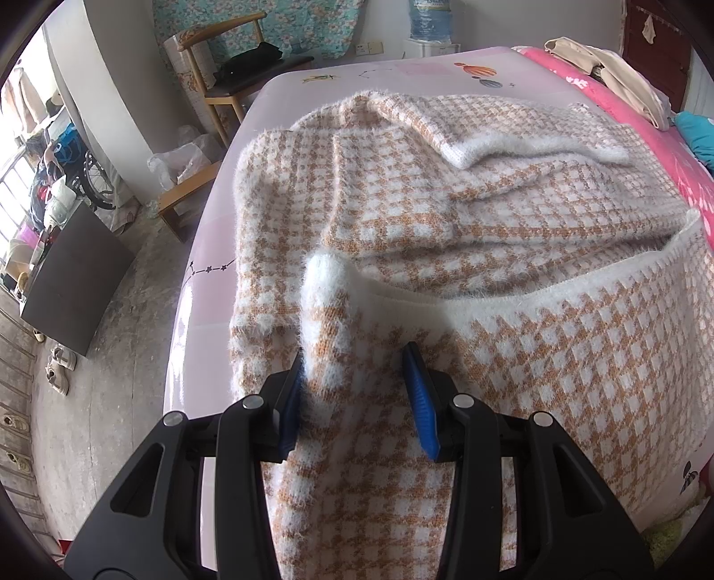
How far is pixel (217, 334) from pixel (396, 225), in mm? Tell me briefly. About 125mm.
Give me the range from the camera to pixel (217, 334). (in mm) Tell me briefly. About 154mm.
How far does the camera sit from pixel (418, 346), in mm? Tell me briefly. Around 114mm.
